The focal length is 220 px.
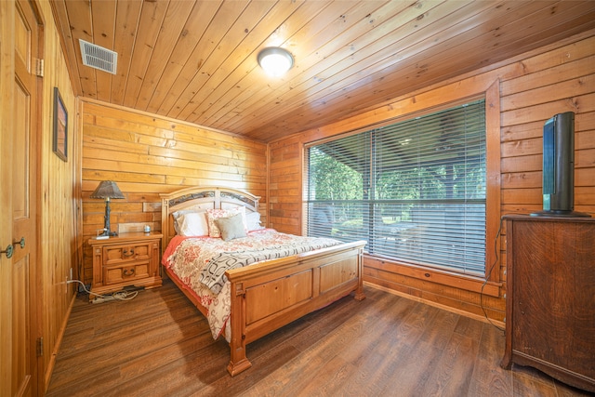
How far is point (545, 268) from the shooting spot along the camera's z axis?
1.43 metres

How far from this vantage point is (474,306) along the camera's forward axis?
2158mm

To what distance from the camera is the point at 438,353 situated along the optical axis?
1.65 m

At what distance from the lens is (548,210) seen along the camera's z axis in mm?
1536

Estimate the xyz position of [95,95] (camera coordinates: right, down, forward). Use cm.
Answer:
(-243, -124, 265)

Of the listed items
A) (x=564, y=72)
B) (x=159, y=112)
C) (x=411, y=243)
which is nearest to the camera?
(x=564, y=72)

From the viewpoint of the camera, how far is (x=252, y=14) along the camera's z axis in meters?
1.51

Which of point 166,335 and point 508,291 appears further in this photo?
point 166,335

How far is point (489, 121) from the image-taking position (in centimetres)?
207

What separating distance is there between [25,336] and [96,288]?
1.60 metres

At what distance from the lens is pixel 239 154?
4.11 metres

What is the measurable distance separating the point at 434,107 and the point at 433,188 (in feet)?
2.91

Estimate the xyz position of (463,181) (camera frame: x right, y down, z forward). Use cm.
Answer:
(172, -17, 228)

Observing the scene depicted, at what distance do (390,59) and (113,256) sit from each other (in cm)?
358

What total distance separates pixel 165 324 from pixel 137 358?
1.42ft

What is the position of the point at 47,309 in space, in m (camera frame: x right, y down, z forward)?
(-1.59, 0.70, 1.40)

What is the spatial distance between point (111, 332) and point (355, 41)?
3.14 meters

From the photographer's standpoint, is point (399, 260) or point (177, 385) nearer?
point (177, 385)

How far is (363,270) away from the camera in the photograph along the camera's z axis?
9.07 feet

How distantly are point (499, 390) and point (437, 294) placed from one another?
1.09 meters

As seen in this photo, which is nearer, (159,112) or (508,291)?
(508,291)

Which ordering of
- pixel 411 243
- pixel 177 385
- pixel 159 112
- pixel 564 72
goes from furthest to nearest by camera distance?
pixel 159 112 → pixel 411 243 → pixel 564 72 → pixel 177 385

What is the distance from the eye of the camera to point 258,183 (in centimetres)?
439
